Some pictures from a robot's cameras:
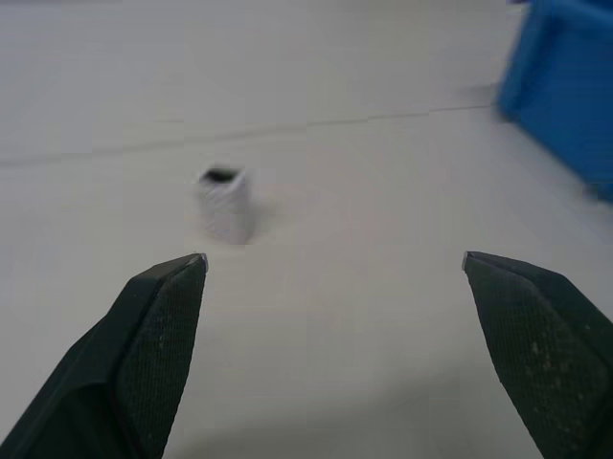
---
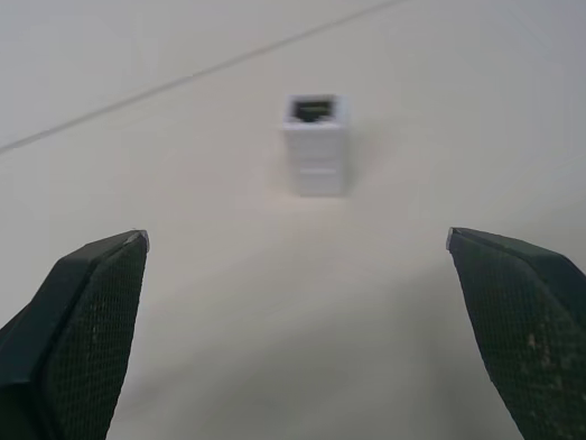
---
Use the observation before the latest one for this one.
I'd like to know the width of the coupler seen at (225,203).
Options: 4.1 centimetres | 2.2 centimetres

2.2 centimetres

